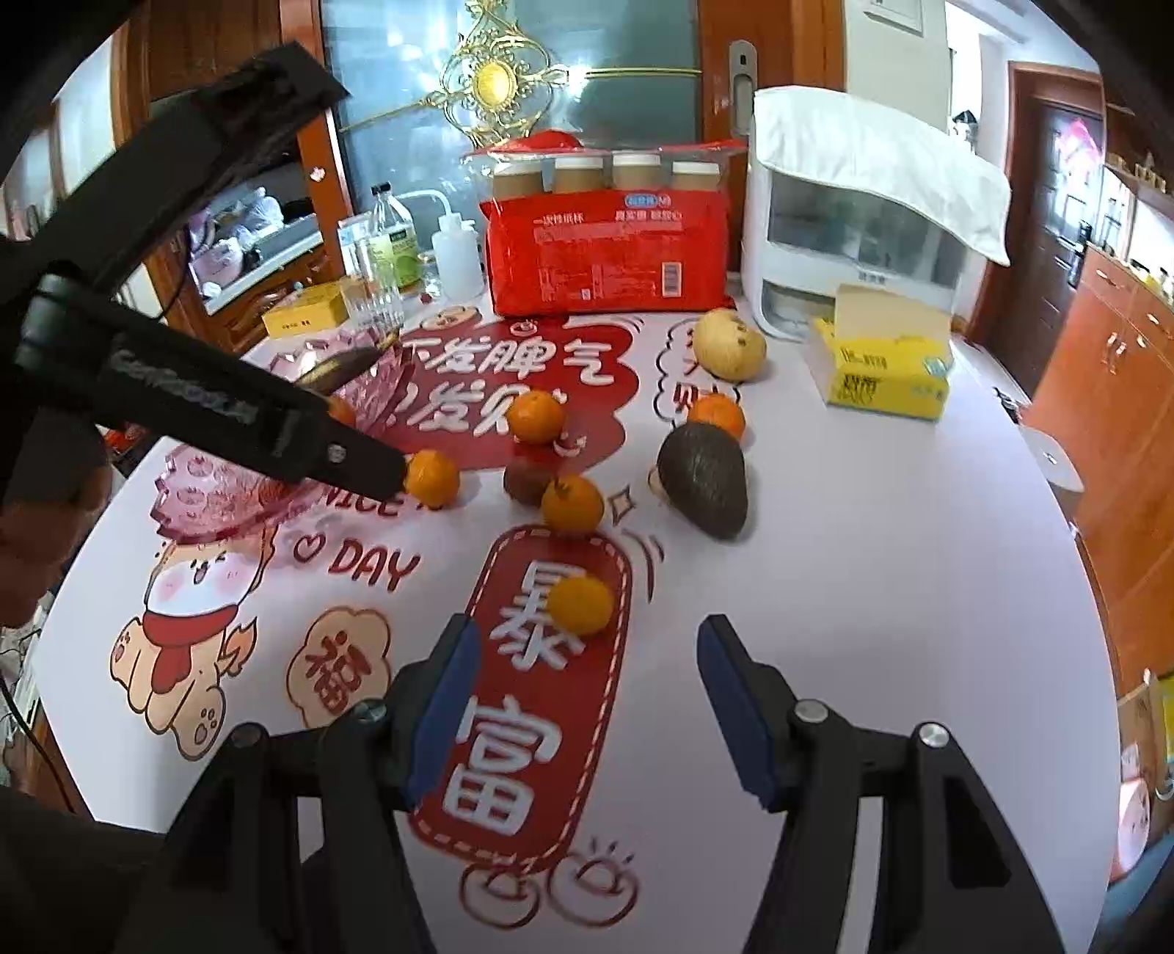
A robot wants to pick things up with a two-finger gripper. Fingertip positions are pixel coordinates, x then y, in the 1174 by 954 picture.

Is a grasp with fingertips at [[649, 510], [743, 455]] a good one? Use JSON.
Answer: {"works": true}

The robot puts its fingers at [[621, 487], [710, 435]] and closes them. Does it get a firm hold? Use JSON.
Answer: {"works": true}

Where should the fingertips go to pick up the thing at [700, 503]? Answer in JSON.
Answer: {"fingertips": [[657, 514], [751, 465]]}

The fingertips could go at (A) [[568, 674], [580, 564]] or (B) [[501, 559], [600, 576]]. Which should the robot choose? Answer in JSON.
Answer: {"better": "A", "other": "slips"}

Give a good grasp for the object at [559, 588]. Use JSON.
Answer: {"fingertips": [[581, 566], [584, 672]]}

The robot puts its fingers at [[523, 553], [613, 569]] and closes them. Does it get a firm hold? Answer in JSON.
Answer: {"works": false, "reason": "misses"}

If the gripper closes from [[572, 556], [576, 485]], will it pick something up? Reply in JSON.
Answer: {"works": true}

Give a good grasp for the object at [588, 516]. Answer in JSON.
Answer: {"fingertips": [[512, 515], [639, 517]]}

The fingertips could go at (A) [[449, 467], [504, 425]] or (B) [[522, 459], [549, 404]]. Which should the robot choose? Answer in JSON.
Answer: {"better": "B", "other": "finger_hits_object"}

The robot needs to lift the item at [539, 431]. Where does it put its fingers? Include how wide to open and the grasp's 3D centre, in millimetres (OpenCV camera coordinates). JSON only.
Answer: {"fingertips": [[496, 437], [580, 422]], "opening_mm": 67, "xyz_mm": [-40, -60, 350]}

